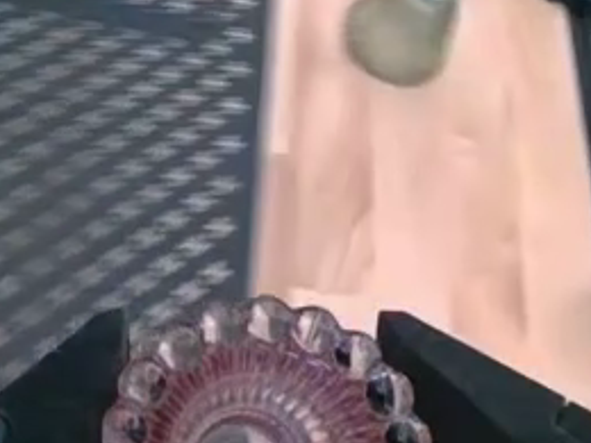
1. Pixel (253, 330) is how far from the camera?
89 mm
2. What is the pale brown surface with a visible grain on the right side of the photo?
A wooden surface
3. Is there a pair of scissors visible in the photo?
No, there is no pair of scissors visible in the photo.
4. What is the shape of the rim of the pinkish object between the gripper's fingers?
The rim is round, with a scalloped edge of rounded beads.
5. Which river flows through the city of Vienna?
The Danube
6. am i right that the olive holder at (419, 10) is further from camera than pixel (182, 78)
Yes
